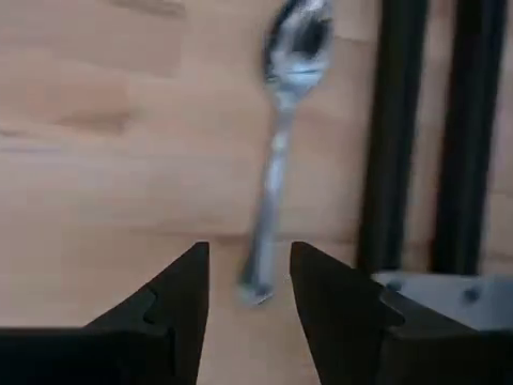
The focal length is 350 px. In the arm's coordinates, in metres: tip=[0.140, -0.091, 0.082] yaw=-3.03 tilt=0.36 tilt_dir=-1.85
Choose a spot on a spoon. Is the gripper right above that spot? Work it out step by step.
Spoon: pixel (297, 66)
Going straight down, the gripper lands at: (211, 222)
Offset right in the image ≈ 0.048 m
Offset up in the image ≈ 0.089 m
Image right, in the arm's axes = (cos(yaw), sin(yaw)) = (cos(-3.03), sin(-3.03)) = (-0.994, -0.111)
Image up, in the arm's axes = (-sin(yaw), cos(yaw)) = (0.111, -0.994)
Move = offset right · image right + offset up · image up = 0.048 · (-0.994, -0.111) + 0.089 · (0.111, -0.994) = (-0.038, -0.094) m
Goal = tip + move = (0.140, -0.091) + (-0.038, -0.094) = (0.102, -0.185) m
Length of the move = √((-0.038)² + (-0.094)²) = 0.101 m
Lined up (within 0.02 m)? 0.101 ≥ 0.02, so no
